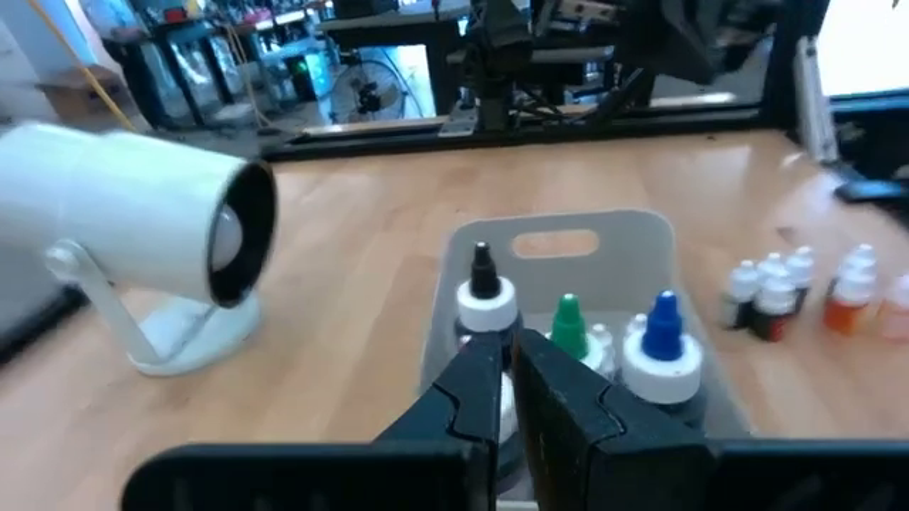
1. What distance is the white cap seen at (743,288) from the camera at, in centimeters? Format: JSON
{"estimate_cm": 29.0}
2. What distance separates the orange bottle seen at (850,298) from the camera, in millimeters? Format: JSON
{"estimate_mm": 282}
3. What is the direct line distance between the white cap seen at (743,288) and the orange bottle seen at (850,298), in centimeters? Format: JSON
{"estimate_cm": 6.3}
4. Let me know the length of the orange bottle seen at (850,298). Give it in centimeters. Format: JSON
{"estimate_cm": 4.4}
